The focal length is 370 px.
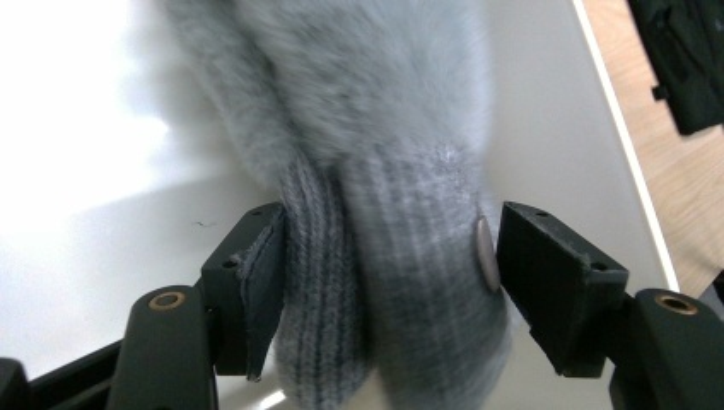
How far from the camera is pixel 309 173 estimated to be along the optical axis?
3.49 inches

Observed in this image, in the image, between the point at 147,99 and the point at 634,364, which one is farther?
the point at 147,99

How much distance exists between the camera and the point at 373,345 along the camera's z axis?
89 mm

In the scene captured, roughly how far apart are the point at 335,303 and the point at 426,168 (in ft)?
0.123

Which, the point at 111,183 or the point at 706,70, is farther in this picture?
the point at 706,70

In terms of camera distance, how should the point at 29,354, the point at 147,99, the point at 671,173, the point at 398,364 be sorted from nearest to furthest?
the point at 398,364 < the point at 29,354 < the point at 147,99 < the point at 671,173

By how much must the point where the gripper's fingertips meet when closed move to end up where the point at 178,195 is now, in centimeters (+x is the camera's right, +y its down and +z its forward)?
(-8.1, -1.1, 3.0)

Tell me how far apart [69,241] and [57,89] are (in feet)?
0.179

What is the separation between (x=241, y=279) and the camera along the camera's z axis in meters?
0.067

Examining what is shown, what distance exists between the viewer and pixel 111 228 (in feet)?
0.430

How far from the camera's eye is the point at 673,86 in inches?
13.22

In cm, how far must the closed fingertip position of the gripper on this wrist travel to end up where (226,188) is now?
7.7

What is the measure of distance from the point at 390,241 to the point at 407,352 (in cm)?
2.6

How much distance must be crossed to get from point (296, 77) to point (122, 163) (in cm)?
9.0

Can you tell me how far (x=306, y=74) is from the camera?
8.5 centimetres

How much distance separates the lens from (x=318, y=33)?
0.084 metres

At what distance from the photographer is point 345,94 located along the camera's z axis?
8.5cm

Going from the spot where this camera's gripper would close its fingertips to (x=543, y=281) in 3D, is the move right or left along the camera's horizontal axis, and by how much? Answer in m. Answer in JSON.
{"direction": "right", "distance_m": 0.030}

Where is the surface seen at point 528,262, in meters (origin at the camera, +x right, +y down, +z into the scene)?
(0.039, 0.013, 0.086)

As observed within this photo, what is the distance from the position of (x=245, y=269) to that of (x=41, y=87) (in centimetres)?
12.1

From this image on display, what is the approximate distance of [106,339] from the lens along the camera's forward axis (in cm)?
12.4

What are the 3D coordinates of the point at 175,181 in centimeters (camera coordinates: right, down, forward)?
(-7.3, -0.9, 14.4)

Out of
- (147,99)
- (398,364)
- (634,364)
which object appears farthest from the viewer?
(147,99)

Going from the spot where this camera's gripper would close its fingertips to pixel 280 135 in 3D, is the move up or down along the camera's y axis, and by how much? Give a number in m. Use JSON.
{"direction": "up", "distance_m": 0.024}

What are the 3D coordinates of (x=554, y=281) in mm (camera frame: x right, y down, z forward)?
(40, 16, 77)

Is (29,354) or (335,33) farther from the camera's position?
(29,354)

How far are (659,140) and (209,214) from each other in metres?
0.373
